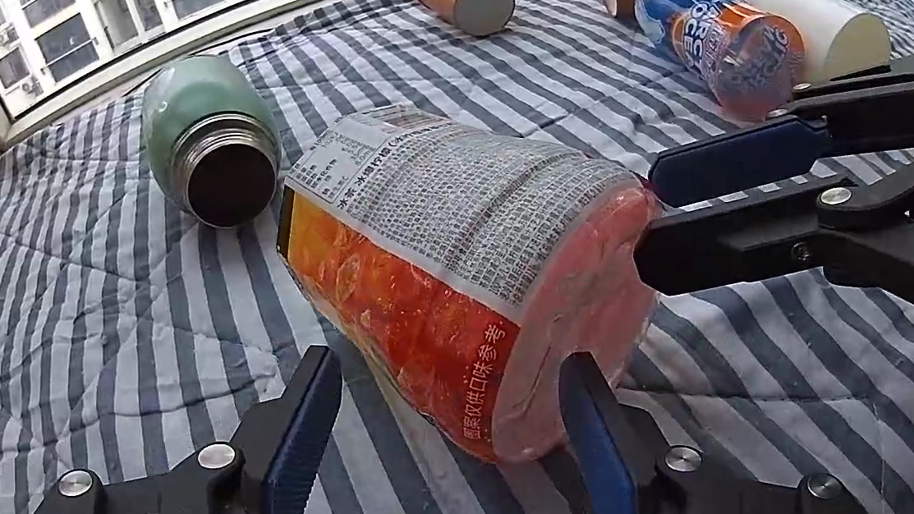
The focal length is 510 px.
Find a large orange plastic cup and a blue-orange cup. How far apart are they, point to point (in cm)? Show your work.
Large orange plastic cup: at (448, 256), depth ≈ 10.8 cm
Blue-orange cup: at (719, 39), depth ≈ 23.6 cm
Offset across the image ≈ 18.4 cm
Depth offset = 23.6 - 10.8 = 12.8 cm
Total distance = √(offset across the image² + depth offset²) = √(18.4² + 12.8²) = 22.4 cm
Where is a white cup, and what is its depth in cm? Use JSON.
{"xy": [818, 26], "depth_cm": 22.5}
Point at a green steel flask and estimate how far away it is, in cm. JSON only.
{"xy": [210, 141], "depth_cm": 21.8}
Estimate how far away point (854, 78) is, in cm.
13.1
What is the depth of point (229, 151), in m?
0.22
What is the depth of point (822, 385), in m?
0.14
